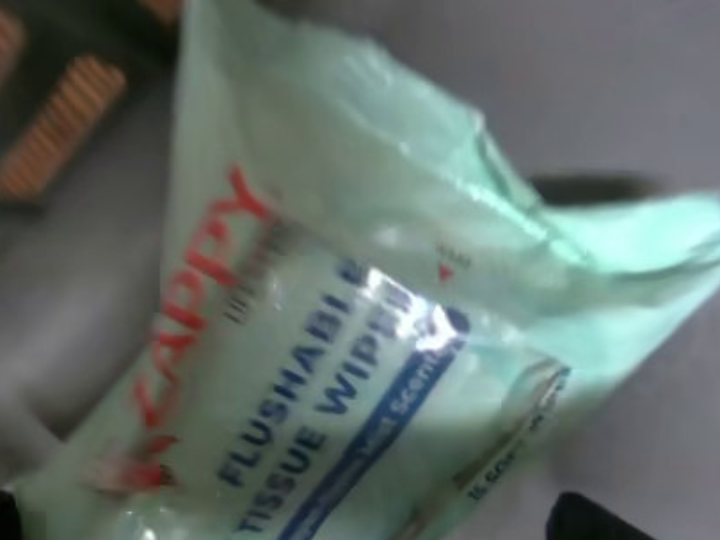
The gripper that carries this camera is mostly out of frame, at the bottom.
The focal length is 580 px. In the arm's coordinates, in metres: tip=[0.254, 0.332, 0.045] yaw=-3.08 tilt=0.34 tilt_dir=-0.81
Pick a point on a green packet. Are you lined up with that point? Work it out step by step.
Green packet: at (406, 318)
Spot straight below the gripper: (270, 525)
Gap right in the image ≈ 0.019 m
Gap up in the image ≈ 0.037 m
Image right, in the arm's axes = (cos(yaw), sin(yaw)) = (cos(-3.08), sin(-3.08)) = (-0.998, -0.062)
Image up, in the arm's axes = (-sin(yaw), cos(yaw)) = (0.062, -0.998)
Move = gap right · image right + gap up · image up = 0.019 · (-0.998, -0.062) + 0.037 · (0.062, -0.998) = (-0.017, -0.038) m
New position = tip + move = (0.254, 0.332) + (-0.017, -0.038) = (0.237, 0.294) m
Distance to move = √((-0.017)² + (-0.038)²) = 0.042 m
Lined up (within 0.02 m)? 0.042 ≥ 0.02, so no
